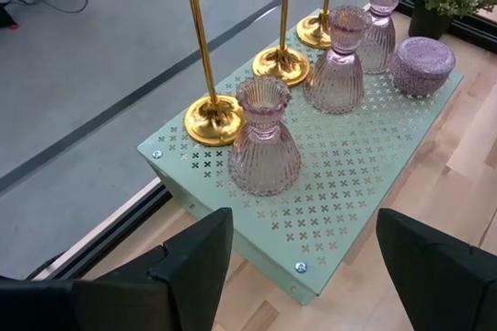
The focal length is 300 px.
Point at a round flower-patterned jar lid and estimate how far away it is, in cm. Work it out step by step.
Position in the image: (427, 58)
Endpoints: (398, 57), (454, 57)
Size in the image = 454 - 398 = 56 px
Physical size ≈ 5.9 cm
Distance = focal length * physical size / size in the image = 300 * 5.9 / 56 = 31.6 cm
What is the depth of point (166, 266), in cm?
6.4
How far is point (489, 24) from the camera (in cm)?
60.8
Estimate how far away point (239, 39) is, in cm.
192.0
